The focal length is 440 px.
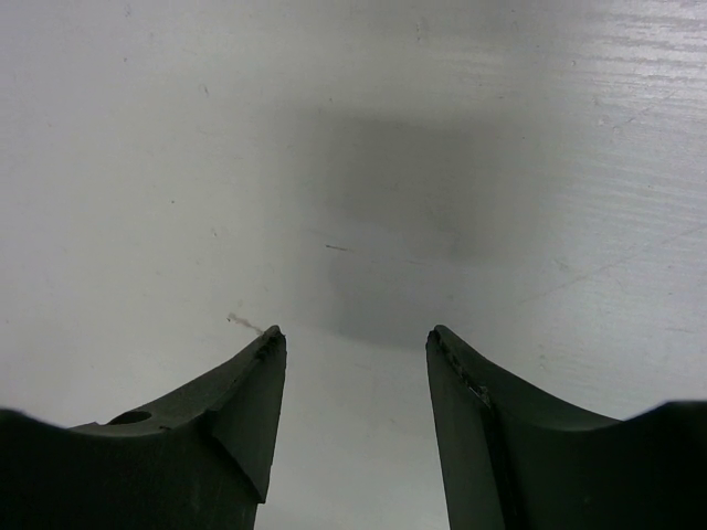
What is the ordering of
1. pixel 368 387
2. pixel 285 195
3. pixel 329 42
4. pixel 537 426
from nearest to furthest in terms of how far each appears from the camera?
1. pixel 537 426
2. pixel 329 42
3. pixel 285 195
4. pixel 368 387

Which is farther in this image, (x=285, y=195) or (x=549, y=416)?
(x=285, y=195)

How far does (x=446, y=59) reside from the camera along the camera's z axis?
0.452 feet

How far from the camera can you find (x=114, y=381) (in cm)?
29.9

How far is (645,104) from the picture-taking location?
12.5 cm

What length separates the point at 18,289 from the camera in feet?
0.940

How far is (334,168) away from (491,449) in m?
0.120

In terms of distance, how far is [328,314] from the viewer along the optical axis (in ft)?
0.671

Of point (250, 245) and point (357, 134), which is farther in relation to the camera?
point (250, 245)

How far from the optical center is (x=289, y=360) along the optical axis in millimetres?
228

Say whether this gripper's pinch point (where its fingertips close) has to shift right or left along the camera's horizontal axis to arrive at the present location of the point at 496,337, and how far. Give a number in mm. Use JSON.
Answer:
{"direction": "right", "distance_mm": 60}

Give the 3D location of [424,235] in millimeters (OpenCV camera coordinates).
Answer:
(27, -14, 169)

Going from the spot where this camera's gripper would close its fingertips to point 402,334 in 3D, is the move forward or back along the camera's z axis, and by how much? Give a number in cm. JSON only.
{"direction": "forward", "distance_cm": 4.6}

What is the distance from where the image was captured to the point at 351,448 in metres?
0.245

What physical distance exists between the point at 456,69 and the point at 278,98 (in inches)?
2.60

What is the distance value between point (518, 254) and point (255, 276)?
11.8cm

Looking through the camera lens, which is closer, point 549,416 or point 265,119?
point 549,416

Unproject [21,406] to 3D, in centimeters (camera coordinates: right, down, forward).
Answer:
(-28.4, 11.6, 37.2)

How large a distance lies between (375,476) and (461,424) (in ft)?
0.555

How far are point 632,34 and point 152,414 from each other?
15.1 cm

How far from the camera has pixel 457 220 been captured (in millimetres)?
161

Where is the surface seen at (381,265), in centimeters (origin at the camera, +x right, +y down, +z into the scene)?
(1.1, -0.2, 18.2)

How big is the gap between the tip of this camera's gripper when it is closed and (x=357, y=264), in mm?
46

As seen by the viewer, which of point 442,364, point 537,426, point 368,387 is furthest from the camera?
point 368,387

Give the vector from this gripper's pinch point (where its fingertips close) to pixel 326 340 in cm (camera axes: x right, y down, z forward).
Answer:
(-1.2, 1.1, 6.4)

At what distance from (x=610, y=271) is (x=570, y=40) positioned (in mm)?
76

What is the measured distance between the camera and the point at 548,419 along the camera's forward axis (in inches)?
2.78
